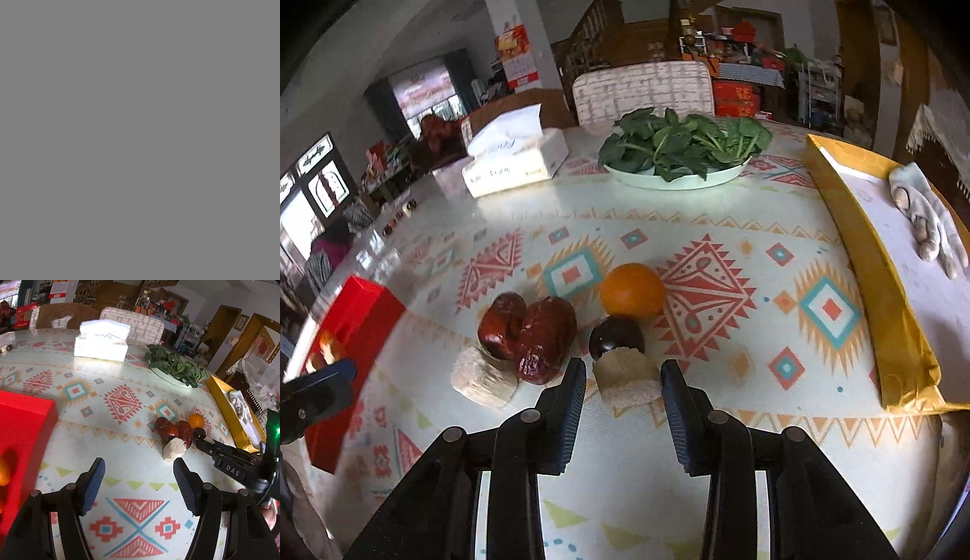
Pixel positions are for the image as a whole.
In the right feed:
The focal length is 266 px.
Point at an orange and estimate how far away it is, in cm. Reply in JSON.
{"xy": [632, 289], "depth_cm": 13.6}
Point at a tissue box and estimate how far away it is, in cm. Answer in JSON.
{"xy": [516, 157], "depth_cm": 28.6}
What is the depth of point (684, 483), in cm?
9.6
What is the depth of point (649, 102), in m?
0.601
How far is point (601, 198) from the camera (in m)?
0.256
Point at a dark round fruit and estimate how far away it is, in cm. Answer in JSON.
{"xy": [617, 336], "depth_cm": 12.6}
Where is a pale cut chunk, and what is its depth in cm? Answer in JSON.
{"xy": [627, 375], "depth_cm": 10.8}
